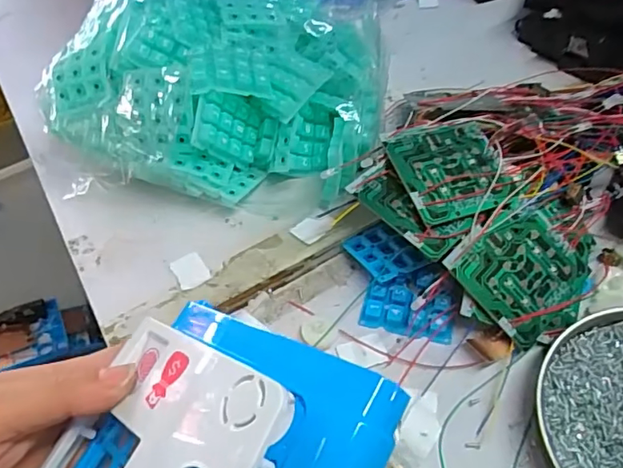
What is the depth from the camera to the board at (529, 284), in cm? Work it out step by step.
Edge pixels: (495, 323), (584, 234)
Real span across the line of sight ≈ 7.8 cm
Span in the image = √((584 - 495)² + (323 - 234)²) = 126 px
Focal length ≈ 540 px
Distance from the camera = focal length × real span / span in the image = 540 × 7.8 / 126 = 33.4 cm
